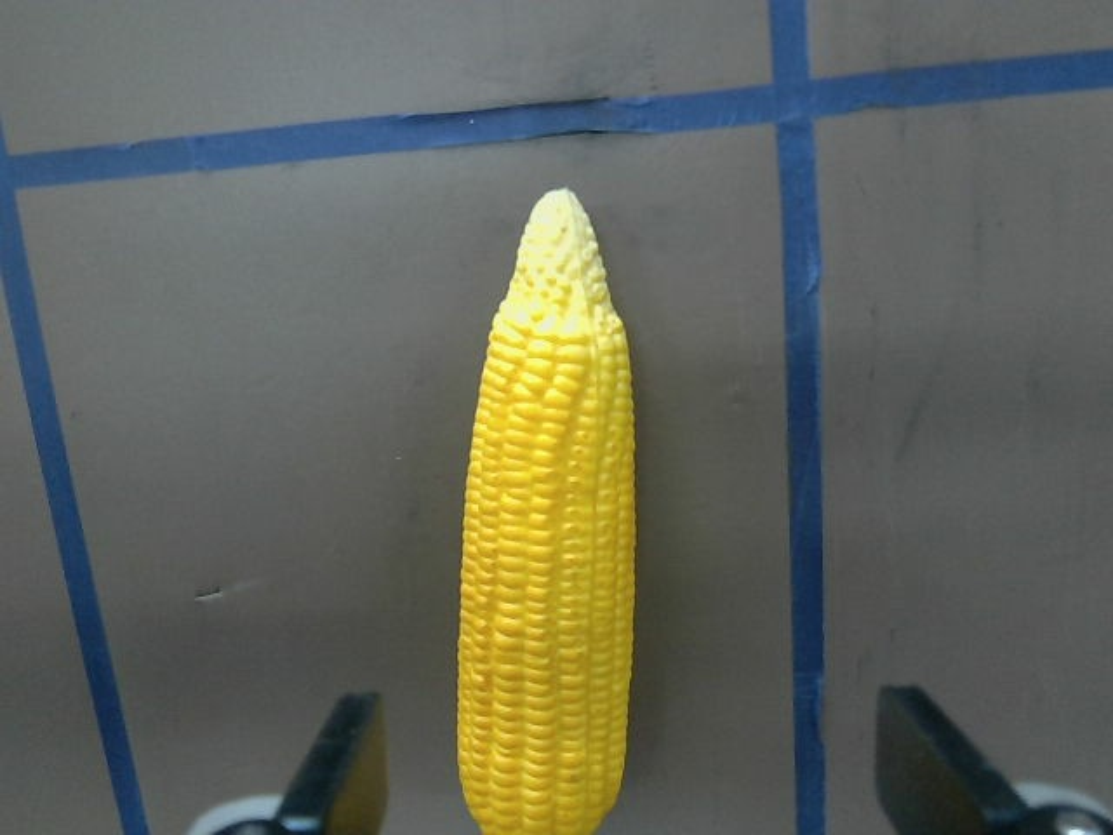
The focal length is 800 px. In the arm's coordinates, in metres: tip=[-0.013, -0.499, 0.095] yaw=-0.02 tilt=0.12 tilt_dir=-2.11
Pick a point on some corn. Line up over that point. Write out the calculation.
Corn: pixel (546, 574)
Where the gripper would land: (620, 589)
Gap right in the image ≈ -0.019 m
Gap up in the image ≈ 0.008 m
Image right, in the arm's axes = (cos(yaw), sin(yaw)) = (cos(-0.02), sin(-0.02)) = (1.000, -0.020)
Image up, in the arm's axes = (-sin(yaw), cos(yaw)) = (0.020, 1.000)
Move = gap right × image right + gap up × image up = -0.019 × (1.000, -0.020) + 0.008 × (0.020, 1.000) = (-0.019, 0.008) m
Target = tip + move = (-0.013, -0.499) + (-0.019, 0.008) = (-0.032, -0.491) m
Distance to move = √((-0.019)² + 0.008²) = 0.021 m
Lined up before the move (within 0.02 m)? 0.021 ≥ 0.02, so no
